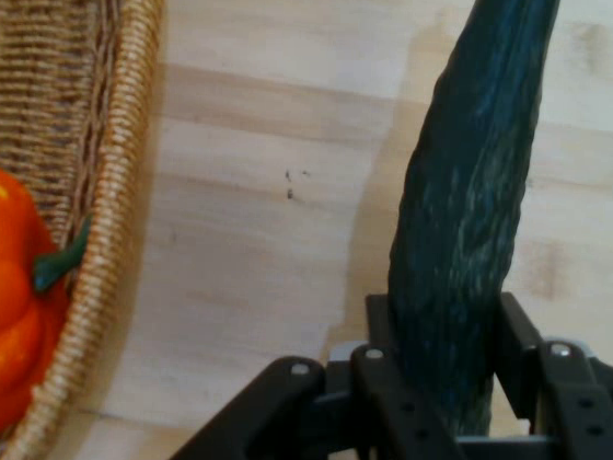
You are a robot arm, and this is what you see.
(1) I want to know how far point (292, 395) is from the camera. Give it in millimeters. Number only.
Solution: 125
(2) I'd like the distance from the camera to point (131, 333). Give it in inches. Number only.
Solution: 10.1
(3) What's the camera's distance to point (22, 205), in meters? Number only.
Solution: 0.204
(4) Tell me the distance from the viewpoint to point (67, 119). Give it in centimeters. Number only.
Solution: 27.3
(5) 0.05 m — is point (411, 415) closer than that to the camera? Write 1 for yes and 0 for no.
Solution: 0
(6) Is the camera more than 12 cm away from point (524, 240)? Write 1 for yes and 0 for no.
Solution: 1
